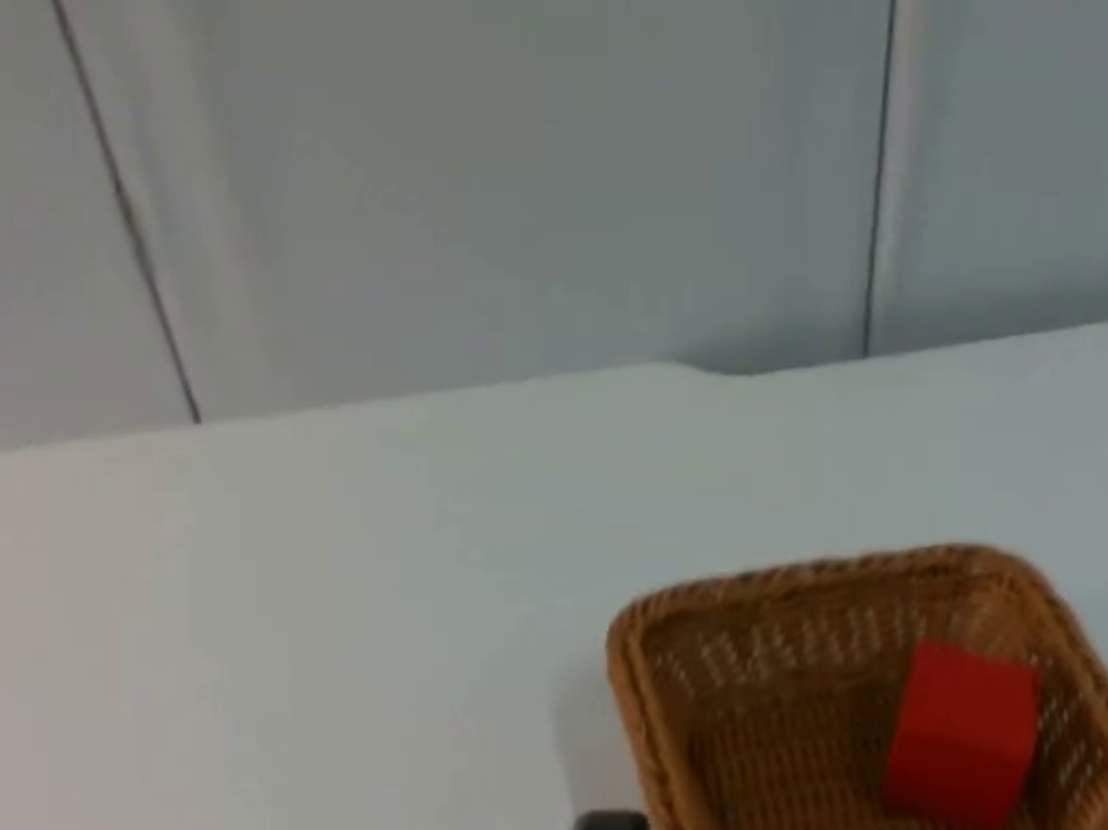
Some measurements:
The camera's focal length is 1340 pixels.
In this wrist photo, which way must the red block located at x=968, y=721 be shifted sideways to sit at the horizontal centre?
Left.
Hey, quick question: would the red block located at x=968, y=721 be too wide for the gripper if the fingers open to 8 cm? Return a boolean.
False
